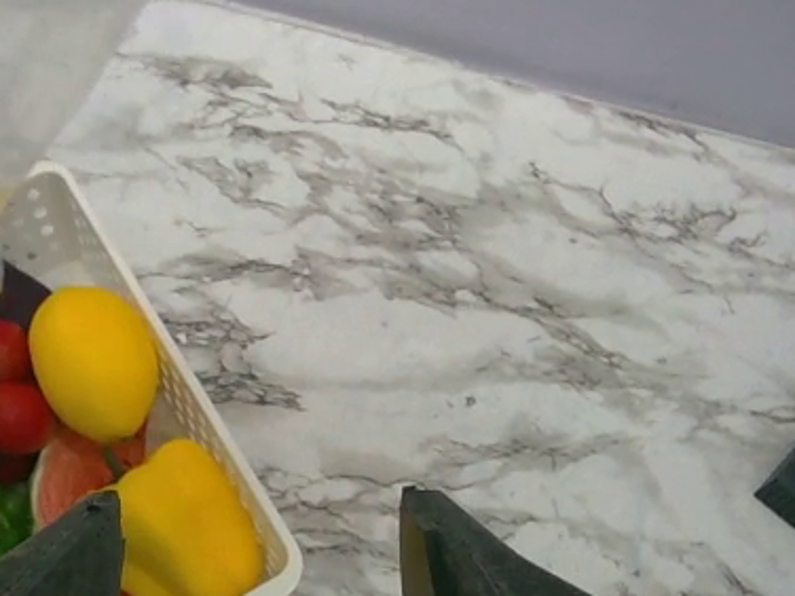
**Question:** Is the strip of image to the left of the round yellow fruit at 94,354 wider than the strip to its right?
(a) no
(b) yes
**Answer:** (a)

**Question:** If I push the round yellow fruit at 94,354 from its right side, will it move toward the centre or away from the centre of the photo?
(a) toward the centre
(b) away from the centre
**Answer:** (b)

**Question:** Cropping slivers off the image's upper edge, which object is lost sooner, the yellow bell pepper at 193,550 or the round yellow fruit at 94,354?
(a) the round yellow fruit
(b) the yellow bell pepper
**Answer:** (a)

